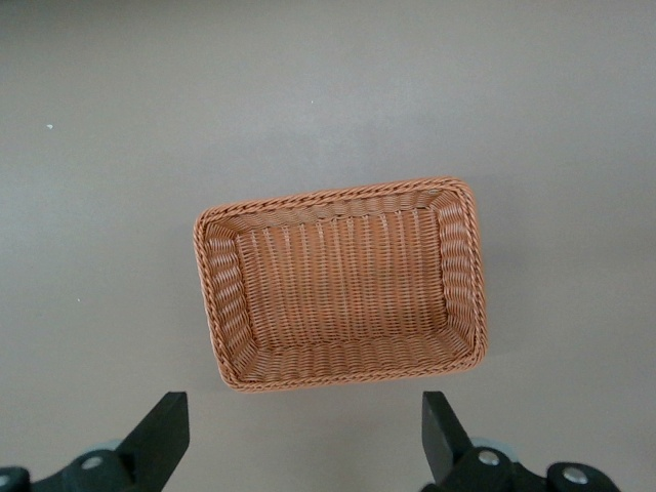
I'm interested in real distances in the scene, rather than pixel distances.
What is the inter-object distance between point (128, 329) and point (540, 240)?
589mm

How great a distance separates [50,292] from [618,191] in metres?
0.796

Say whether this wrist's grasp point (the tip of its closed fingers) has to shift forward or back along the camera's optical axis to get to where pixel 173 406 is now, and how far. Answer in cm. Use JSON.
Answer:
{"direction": "back", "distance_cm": 2.8}

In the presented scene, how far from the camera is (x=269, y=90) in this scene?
51.7 cm

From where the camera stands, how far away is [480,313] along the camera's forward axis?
486mm

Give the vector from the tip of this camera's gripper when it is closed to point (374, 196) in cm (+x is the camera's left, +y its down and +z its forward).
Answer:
(-6.2, -12.7, 31.4)

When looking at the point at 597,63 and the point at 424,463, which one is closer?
the point at 597,63

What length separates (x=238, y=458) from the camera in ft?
1.946

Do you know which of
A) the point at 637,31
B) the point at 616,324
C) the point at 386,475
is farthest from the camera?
the point at 386,475

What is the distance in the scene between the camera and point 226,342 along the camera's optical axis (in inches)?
20.16

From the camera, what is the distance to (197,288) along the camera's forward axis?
21.97 inches

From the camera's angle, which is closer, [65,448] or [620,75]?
[620,75]

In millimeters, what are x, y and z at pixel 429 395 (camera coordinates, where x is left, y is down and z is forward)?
(-36, 53, 145)

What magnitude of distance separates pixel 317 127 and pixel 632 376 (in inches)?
21.83

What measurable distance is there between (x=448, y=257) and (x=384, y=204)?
11.1 centimetres

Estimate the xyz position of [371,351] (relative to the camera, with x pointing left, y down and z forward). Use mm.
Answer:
(-54, 135, 534)

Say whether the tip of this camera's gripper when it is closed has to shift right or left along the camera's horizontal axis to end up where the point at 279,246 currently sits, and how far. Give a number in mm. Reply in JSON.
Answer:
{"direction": "left", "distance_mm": 60}

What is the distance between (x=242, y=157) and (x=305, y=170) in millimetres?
87

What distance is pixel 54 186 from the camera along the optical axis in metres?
0.547

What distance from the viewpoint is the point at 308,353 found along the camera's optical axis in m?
0.545

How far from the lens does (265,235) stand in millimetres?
538

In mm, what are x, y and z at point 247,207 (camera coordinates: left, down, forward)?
(102, -52, 483)

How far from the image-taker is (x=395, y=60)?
19.88 inches

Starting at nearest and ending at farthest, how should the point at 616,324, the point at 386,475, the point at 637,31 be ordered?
the point at 637,31 → the point at 616,324 → the point at 386,475

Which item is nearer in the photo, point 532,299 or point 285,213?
point 285,213

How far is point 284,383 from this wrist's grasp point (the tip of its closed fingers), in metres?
0.359

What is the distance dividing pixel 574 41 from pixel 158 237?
1.965 feet
